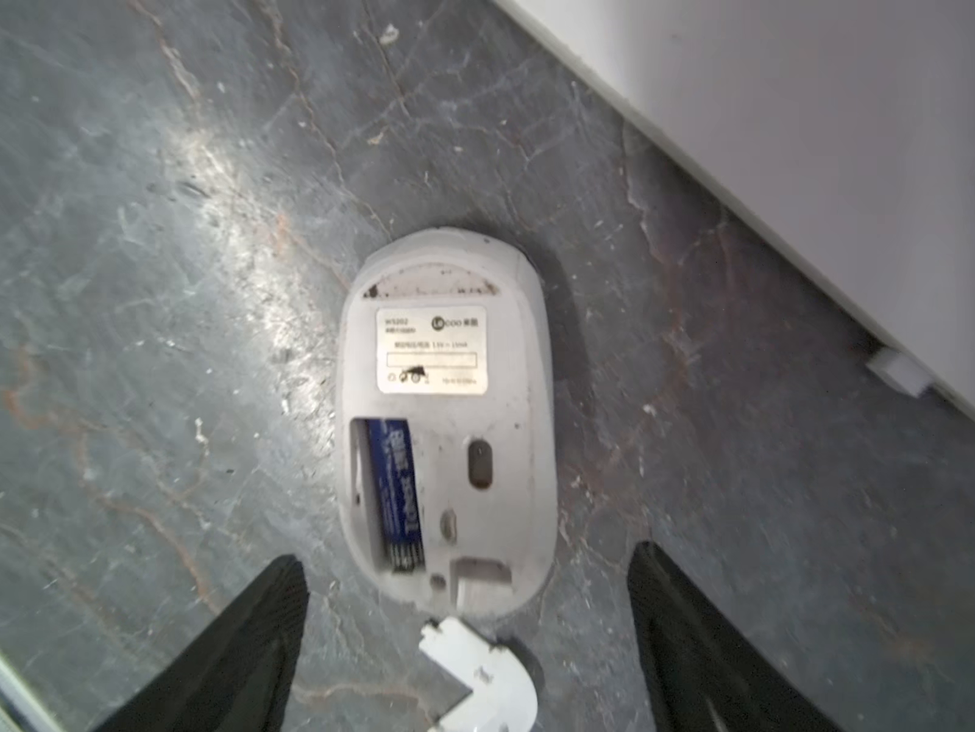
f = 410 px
Q: Which sideways direction should the gripper take to line up with the wireless mouse receiver near (897, 372)?
1) right 2) left
A: 1) right
Q: Is rightward gripper motion going to take it away from the laptop near (833, 159)?
1) Yes 2) No
A: 2) No
Q: If the laptop near (833, 159) stays put, which way does the white mouse near (446, 405) go to reach it, right or left?
1) right 2) left
A: 1) right
Q: To place the laptop near (833, 159) at the wireless mouse receiver near (897, 372), would a person move it down or up in the picture?
1) down 2) up
A: 1) down
Q: Moving 9 cm along the pointing direction, do the gripper's fingertips undershoot the laptop near (833, 159)?
1) No 2) Yes
A: 1) No
Q: The white mouse near (446, 405) remains still. In the picture, must the laptop near (833, 159) travel down or up to get to it?
1) up 2) down
A: 2) down
